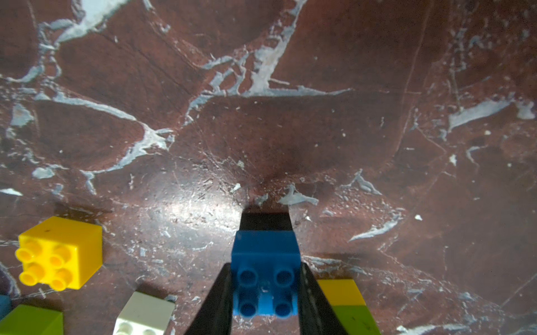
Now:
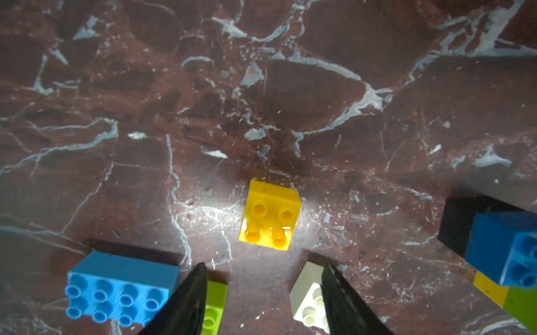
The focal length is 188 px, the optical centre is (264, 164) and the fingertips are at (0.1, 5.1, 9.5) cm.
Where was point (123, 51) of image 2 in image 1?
out of view
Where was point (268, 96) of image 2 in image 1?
[44, 136]
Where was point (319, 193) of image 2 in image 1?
[128, 229]
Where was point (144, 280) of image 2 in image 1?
out of view
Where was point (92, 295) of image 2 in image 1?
out of view
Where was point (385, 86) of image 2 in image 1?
[164, 126]
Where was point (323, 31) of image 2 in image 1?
[82, 72]
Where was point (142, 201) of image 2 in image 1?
out of view
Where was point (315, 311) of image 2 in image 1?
out of view
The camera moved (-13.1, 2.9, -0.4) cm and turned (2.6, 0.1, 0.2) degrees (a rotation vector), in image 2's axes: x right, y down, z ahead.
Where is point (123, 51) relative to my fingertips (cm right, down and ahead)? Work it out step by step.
Match in image 1: out of view, so can't triangulate
Depth ≈ 10.6 cm
Right of the camera ≈ -7.9 cm
Down from the camera ≈ -6.0 cm
Offset = (right, down, depth) - fingertips = (-7.9, -6.0, 10.6) - (0.1, 5.1, 9.5) = (-8.0, -11.1, 1.1) cm
Is that point where the fingertips would close? no
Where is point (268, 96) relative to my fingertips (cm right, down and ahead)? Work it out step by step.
Match in image 1: (44, 136)
Lens distortion: small
Without the rotation = (44, 136) rotated by (-2.6, -0.1, -0.2) degrees = (44, 145)
Disparity in x = 44 - 268 = -224 px
Pixels from centre = 44 - 264 = -220 px
Depth = (focal length × move right - pixels from centre × move ahead) / disparity = (188 × (-13.1) - (-220) × (-0.4)) / (-224) = (-2462.8 - 88) / (-224) = -2550.8 / (-224) = 11.4 cm
Right of the camera ≈ 0.3 cm
Down from the camera ≈ -3.8 cm
Offset = (right, down, depth) - fingertips = (0.3, -3.8, 11.4) - (0.1, 5.1, 9.5) = (0.2, -8.9, 1.9) cm
Is that point where the fingertips would close? no
